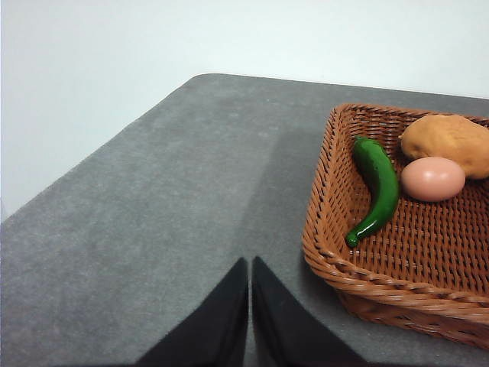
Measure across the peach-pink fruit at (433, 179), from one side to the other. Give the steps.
True size ≈ 4.4 cm
Edges: (433, 157), (433, 201)
Size in the image = 201 − 157 = 44 px
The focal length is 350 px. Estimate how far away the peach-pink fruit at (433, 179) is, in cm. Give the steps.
Distance from the camera = focal length × true size / size in the image = 350 × 4.4 / 44 = 35.0 cm
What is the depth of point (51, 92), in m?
0.802
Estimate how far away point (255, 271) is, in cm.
10.9
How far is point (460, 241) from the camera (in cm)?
30.1
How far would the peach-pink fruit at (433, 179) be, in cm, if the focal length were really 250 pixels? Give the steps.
Distance from the camera = focal length × true size / size in the image = 250 × 4.4 / 44 = 25.0 cm
